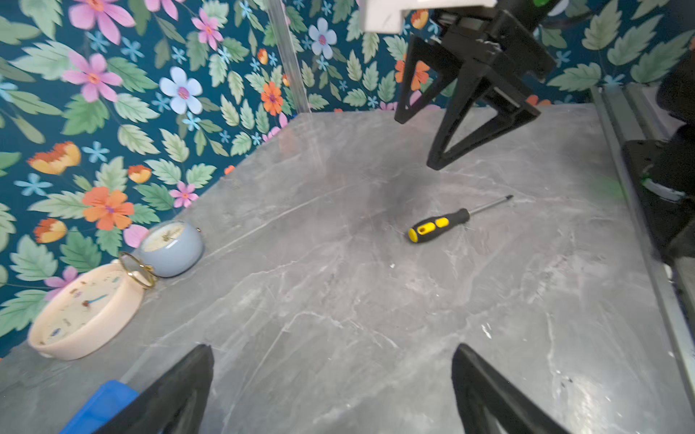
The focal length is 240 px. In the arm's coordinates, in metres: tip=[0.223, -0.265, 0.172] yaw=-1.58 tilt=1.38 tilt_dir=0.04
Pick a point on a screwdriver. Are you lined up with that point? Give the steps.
Screwdriver: at (433, 226)
Spot straight below the gripper: below the image
Gap right in the image ≈ 0.101 m
Gap up in the image ≈ 0.198 m
Image right, in the arm's axes = (cos(yaw), sin(yaw)) = (cos(-1.58), sin(-1.58)) = (-0.009, -1.000)
Image up, in the arm's axes = (-sin(yaw), cos(yaw)) = (1.000, -0.009)
Move = gap right * image right + gap up * image up = 0.101 * (-0.009, -1.000) + 0.198 * (1.000, -0.009) = (0.197, -0.103) m
Target = tip + move = (0.223, -0.265) + (0.197, -0.103) = (0.420, -0.368) m
Distance to move = sqrt(0.197^2 + (-0.103)^2) = 0.222 m
Lined up (within 0.02 m)? 0.222 >= 0.02, so no
